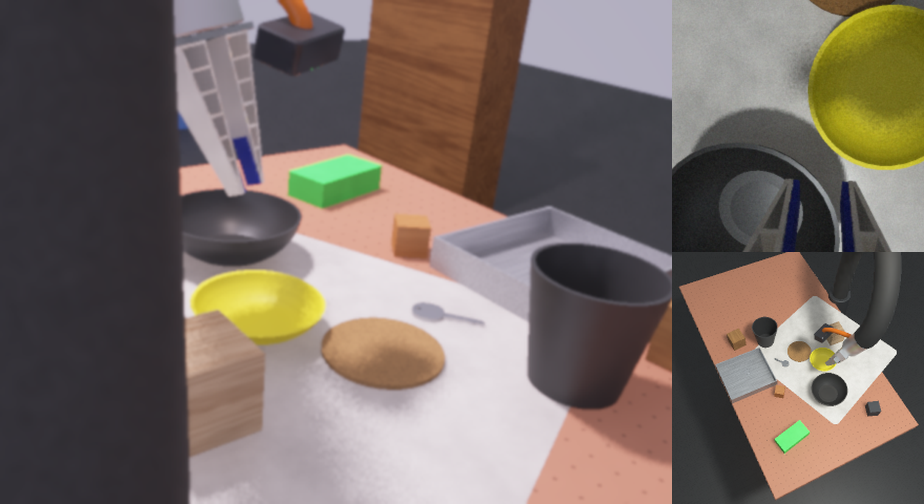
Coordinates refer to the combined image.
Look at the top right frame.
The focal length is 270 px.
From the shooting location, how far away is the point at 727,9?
7.61 inches

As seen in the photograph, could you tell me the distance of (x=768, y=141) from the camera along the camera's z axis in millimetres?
203

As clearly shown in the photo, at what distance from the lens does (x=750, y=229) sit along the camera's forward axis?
0.212 metres

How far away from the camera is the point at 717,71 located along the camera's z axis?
0.201 metres

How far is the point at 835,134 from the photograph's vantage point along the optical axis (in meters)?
0.179

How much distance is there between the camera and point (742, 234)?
0.701 ft

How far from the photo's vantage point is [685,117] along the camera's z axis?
21.1 cm
